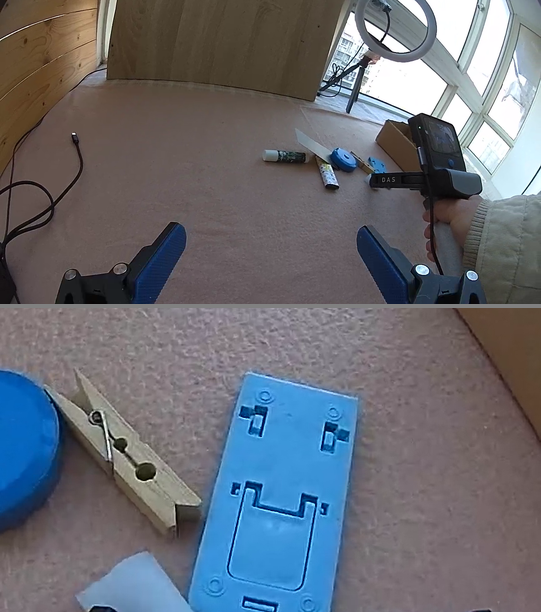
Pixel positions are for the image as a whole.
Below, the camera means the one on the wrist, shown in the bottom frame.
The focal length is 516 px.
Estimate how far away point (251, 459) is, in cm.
14.7
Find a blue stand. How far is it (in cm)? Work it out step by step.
Pixel: (278, 502)
Opposite edges: (212, 494), (343, 523)
Apparent span = √((343 − 212)² + (523 − 494)²) = 134 px
Real span ≈ 3.7 cm
Depth = focal length × real span / apparent span = 516 × 3.7 / 134 = 14.2 cm
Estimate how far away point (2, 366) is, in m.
0.153
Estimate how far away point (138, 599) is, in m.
0.118
